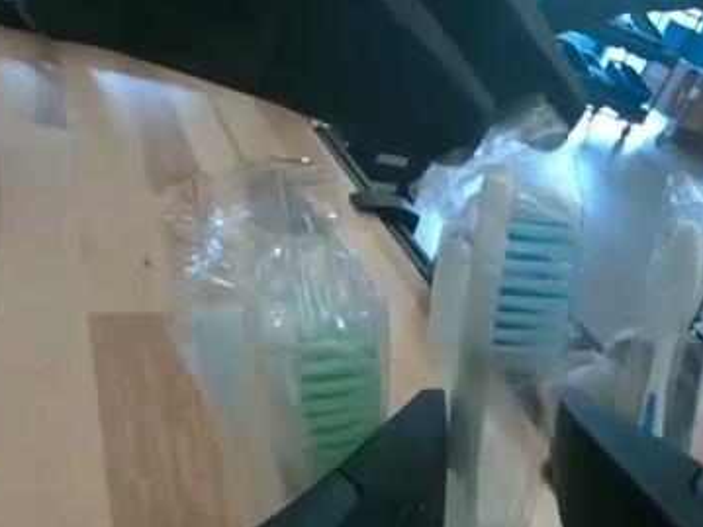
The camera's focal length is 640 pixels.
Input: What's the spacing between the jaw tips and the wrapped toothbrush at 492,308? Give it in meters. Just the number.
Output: 0.019
